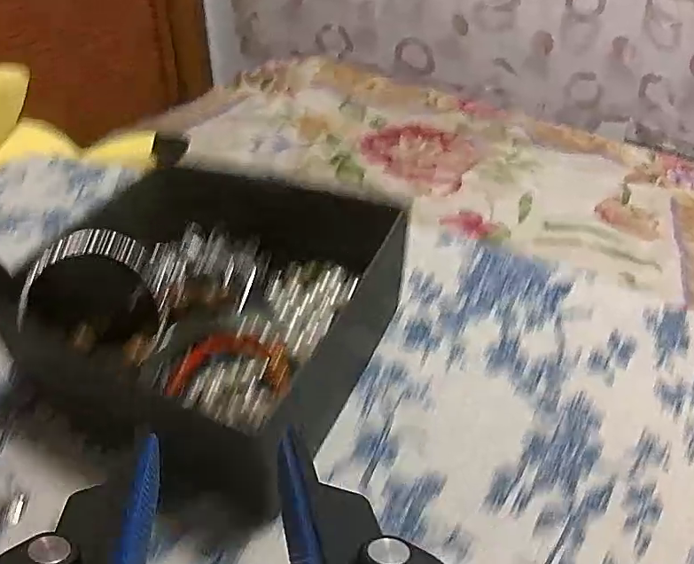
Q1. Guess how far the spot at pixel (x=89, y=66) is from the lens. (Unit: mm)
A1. 1030 mm

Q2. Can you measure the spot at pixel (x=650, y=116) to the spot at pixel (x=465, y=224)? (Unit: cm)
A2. 138.6 cm

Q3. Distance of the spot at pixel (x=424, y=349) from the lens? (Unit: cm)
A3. 24.0 cm

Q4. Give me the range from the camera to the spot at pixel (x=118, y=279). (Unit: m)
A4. 0.242 m

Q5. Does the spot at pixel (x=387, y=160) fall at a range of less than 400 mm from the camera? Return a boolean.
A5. False

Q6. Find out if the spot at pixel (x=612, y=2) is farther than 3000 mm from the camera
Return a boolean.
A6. False

